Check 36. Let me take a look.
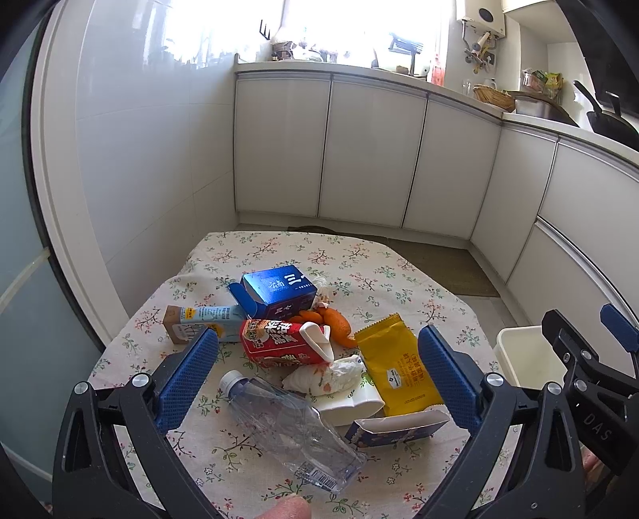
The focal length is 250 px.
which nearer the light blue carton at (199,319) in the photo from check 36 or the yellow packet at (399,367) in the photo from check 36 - the yellow packet
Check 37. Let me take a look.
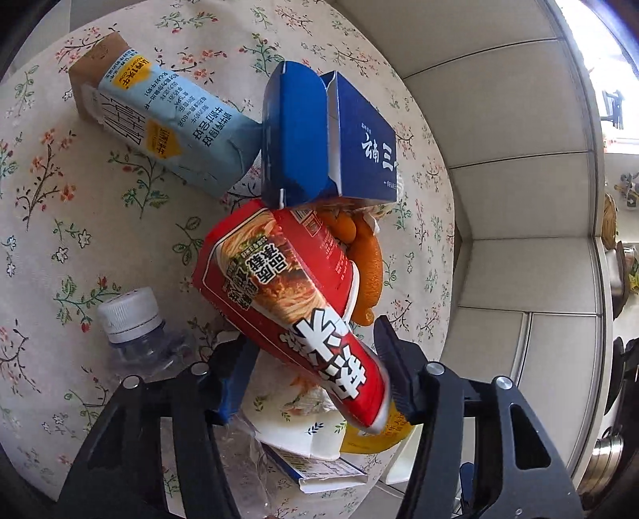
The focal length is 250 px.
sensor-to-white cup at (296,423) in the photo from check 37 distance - 13 cm
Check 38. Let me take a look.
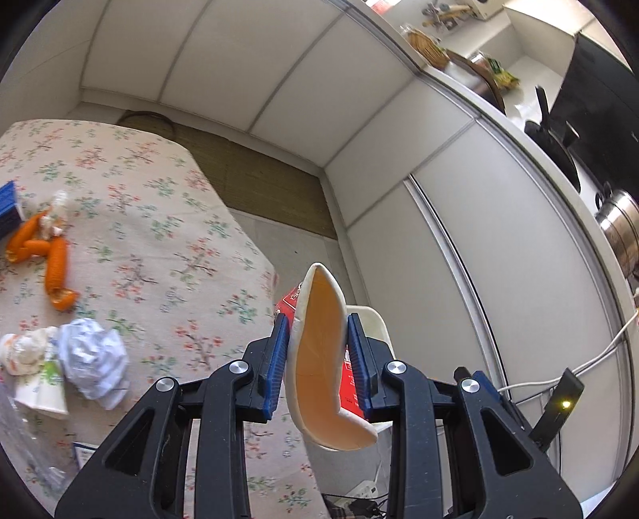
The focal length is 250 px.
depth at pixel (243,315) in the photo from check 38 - 29 cm
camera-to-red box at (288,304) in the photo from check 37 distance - 7 cm
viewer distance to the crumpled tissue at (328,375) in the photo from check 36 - 24 cm
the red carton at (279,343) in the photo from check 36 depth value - 24 cm
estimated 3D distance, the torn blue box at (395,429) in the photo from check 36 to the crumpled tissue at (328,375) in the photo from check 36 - 9 cm
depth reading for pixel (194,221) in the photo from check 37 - 13 cm
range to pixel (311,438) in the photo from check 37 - 13 cm
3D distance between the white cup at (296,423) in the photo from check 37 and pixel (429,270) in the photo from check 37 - 25 cm
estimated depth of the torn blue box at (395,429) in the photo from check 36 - 19 cm
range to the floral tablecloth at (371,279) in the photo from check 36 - 47 cm
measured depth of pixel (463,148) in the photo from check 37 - 74 cm
